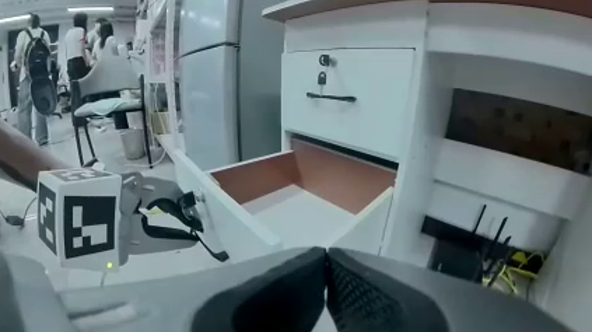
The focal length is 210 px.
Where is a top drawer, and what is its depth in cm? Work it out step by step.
Position in the image: (368, 121)
Endpoints: (338, 144), (349, 49)
Apparent size = √((349 - 338)² + (144 - 49)²) = 96 px
Physical size ≈ 17.6 cm
Distance from the camera = focal length · physical size / apparent size = 210 · 17.6 / 96 = 38.5 cm
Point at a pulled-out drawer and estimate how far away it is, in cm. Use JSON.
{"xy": [308, 195], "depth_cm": 51.8}
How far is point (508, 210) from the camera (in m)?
0.589
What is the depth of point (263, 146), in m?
0.745
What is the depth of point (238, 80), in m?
0.610
